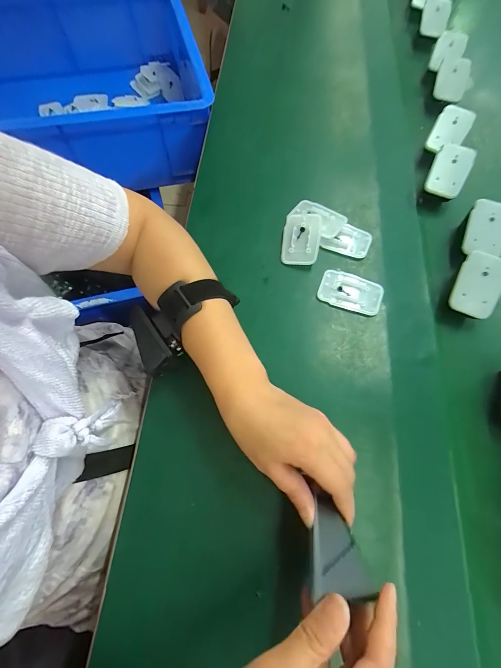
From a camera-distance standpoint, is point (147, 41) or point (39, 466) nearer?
point (39, 466)

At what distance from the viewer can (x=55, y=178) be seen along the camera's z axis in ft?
0.671

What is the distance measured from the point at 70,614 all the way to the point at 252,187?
136.7 centimetres

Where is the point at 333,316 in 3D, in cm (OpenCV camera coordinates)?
(9.4, -2.0, 32.3)

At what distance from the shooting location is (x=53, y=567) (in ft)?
0.863

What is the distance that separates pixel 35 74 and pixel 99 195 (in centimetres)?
60.7

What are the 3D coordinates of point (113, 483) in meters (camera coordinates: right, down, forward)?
(-0.138, 0.150, 0.289)

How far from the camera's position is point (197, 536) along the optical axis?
0.272m

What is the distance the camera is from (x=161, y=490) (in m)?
0.284

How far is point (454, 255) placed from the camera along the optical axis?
1.186ft

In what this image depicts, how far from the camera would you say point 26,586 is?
0.719ft

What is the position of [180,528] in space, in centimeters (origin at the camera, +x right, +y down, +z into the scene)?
(-6.7, 18.5, 27.4)

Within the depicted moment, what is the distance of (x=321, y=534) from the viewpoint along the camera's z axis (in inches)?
8.56

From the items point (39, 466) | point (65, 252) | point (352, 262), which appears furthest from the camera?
point (352, 262)

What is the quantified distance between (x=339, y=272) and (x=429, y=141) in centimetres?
22.7

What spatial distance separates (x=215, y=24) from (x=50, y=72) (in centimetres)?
103.2

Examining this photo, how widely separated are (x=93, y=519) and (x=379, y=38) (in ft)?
2.829

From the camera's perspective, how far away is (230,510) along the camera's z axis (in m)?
0.283

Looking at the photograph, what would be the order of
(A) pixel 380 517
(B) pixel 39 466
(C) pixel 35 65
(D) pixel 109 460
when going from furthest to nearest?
1. (C) pixel 35 65
2. (D) pixel 109 460
3. (A) pixel 380 517
4. (B) pixel 39 466

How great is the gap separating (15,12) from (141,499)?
821 mm

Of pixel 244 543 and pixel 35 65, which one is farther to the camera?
pixel 35 65

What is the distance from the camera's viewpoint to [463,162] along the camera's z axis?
352 millimetres

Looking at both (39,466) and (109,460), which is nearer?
(39,466)
